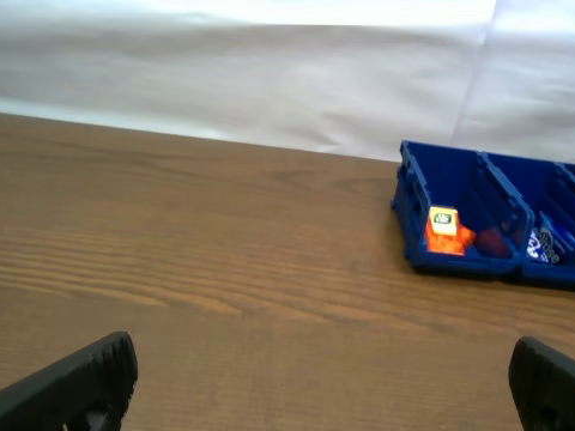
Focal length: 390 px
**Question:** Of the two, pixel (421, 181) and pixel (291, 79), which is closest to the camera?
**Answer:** pixel (421, 181)

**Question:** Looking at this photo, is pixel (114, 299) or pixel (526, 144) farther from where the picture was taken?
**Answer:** pixel (526, 144)

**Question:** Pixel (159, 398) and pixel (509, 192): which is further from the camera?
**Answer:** pixel (509, 192)

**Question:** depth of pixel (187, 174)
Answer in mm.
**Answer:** 523

